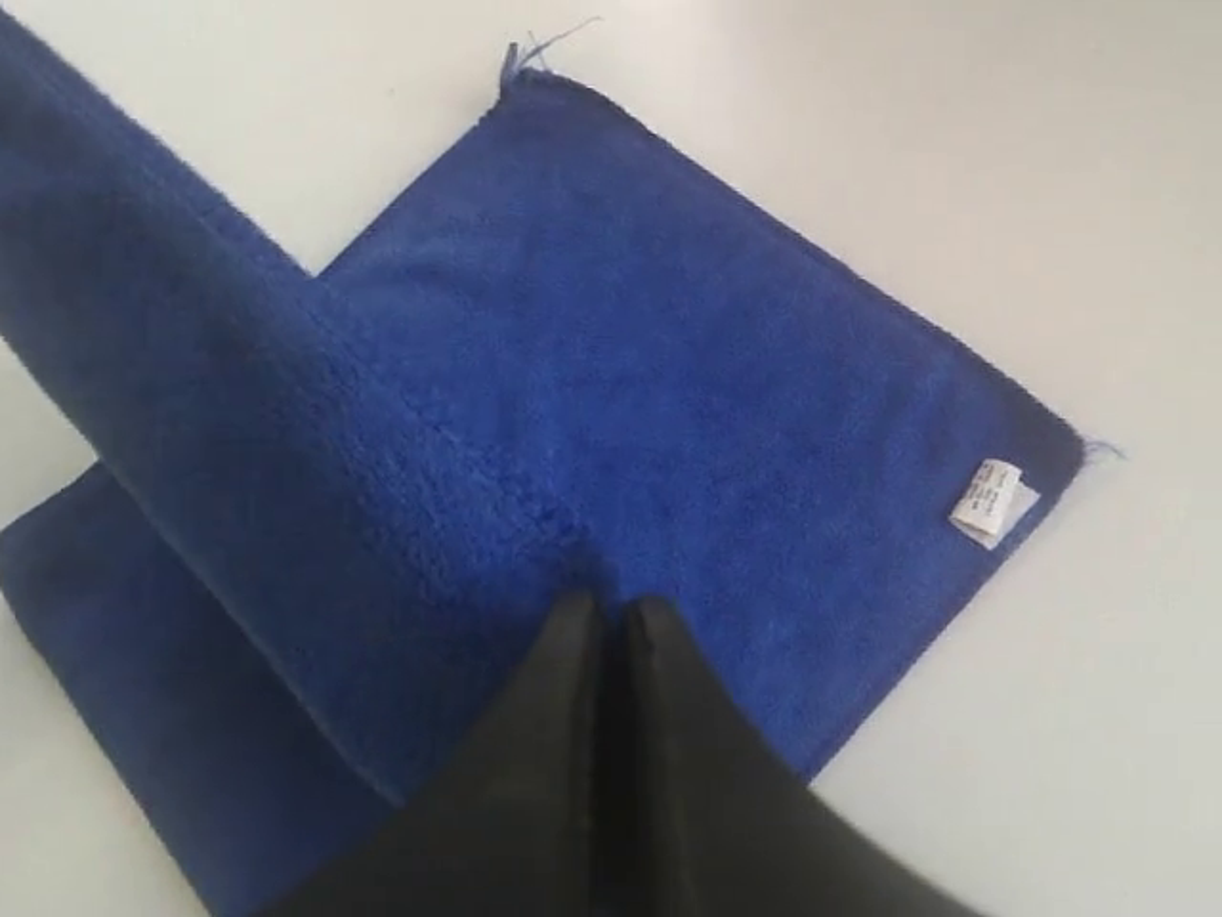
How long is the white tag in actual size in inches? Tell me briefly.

I'd put the white tag at 1.1 inches.

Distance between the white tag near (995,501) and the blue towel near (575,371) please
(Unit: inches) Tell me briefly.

~6.1 inches

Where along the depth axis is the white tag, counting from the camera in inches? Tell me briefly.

The camera is 12.7 inches from the white tag.

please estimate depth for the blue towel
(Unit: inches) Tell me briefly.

Somewhere near 14.1 inches.

